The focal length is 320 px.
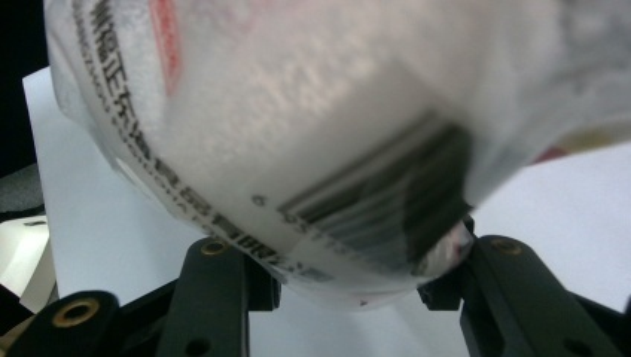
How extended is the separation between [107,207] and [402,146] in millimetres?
213

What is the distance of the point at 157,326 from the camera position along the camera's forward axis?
64 mm

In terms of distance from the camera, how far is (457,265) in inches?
2.97

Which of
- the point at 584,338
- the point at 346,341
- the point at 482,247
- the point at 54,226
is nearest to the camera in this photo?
the point at 584,338

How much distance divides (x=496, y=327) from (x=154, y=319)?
0.070 metres

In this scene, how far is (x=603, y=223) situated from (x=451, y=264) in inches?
5.10

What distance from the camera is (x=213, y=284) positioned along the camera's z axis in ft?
0.203

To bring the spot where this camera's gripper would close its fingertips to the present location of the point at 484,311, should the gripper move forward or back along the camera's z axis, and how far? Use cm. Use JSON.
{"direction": "back", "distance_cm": 4.4}

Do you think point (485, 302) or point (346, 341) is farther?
point (346, 341)

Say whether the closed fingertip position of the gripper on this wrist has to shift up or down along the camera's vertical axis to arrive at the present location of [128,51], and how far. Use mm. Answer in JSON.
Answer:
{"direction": "up", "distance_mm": 24}

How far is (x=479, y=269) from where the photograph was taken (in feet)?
0.225

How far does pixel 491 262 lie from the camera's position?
67 mm

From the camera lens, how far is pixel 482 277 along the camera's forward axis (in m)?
0.067

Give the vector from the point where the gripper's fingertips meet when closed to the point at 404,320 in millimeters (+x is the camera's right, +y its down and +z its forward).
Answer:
(30, 55, 26)

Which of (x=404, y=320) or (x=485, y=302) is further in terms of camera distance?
(x=404, y=320)

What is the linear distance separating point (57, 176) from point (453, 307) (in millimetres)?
259

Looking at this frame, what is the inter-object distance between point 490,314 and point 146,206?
191 millimetres

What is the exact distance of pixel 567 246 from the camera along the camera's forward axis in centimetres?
14.7

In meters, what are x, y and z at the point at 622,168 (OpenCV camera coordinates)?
(0.158, -0.005, 0.165)

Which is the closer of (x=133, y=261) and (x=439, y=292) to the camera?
(x=439, y=292)

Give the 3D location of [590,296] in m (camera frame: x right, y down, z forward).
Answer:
(0.114, 0.049, 0.133)

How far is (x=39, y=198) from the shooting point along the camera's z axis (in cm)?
109.5

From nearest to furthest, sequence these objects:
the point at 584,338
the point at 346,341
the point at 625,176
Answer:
the point at 584,338 < the point at 346,341 < the point at 625,176

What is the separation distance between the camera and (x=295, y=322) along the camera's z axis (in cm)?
14.5

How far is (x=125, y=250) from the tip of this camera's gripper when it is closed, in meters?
0.139

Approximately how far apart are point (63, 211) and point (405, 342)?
8.44 inches

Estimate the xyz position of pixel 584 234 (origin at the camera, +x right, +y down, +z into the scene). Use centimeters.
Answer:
(12.5, 2.6, 14.9)
